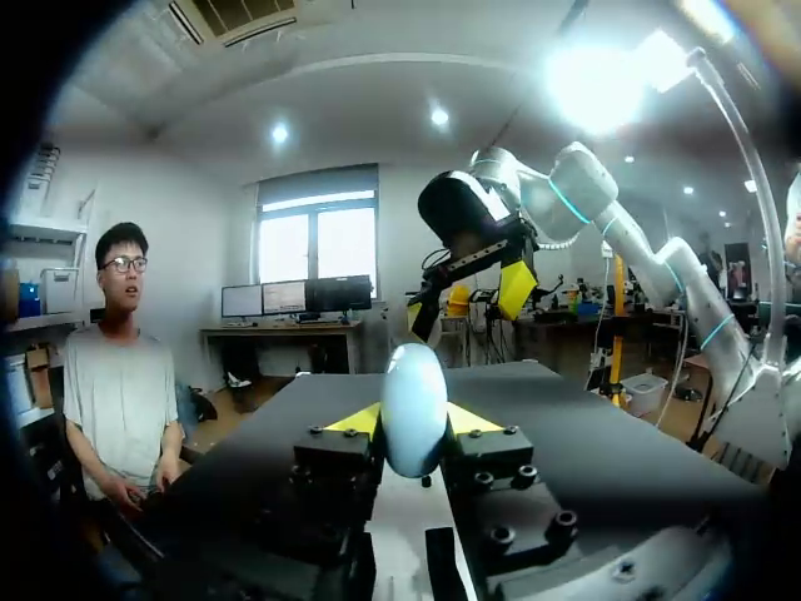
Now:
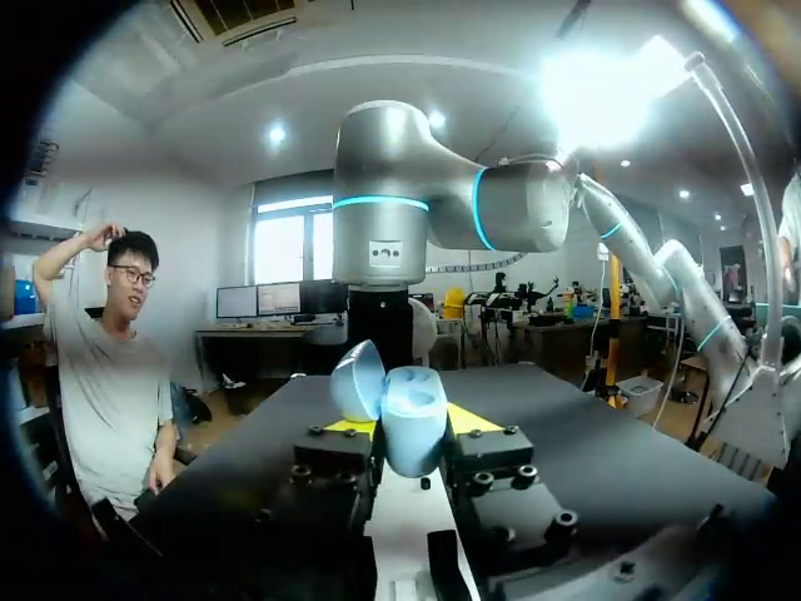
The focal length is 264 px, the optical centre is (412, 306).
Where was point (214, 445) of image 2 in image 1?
[218, 444]
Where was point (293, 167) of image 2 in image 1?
[297, 165]
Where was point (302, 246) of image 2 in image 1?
[306, 244]
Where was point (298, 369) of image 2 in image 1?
[303, 368]
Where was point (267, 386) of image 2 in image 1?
[272, 384]
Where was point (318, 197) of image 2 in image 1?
[322, 195]
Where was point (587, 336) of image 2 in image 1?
[591, 333]
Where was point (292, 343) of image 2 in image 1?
[297, 342]
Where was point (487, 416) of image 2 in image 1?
[488, 415]
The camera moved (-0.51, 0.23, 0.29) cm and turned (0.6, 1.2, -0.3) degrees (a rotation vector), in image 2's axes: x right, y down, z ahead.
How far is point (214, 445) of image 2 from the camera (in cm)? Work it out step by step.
In image 1: (218, 444)
Lens distortion: too large to triangulate
Depth by eye ≈ 28.2 cm
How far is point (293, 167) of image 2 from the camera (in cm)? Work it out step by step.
In image 1: (297, 165)
Lens distortion: too large to triangulate
Depth by eye ≈ 250.0 cm
